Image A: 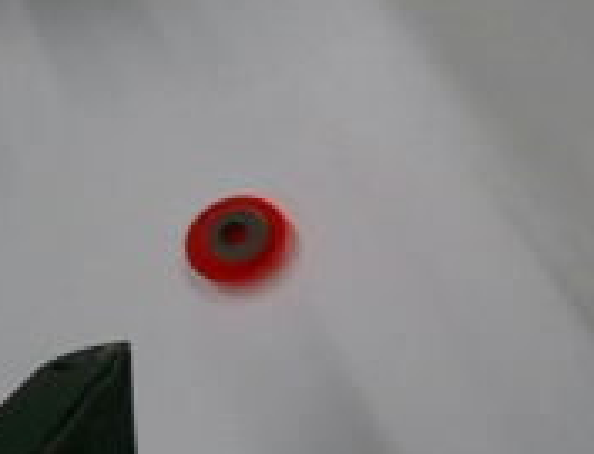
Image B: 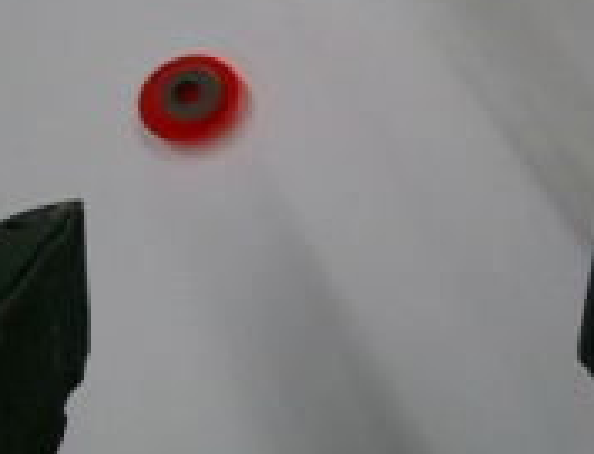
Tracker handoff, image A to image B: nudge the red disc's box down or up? up
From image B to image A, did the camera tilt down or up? up
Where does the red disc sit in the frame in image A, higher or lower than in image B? lower
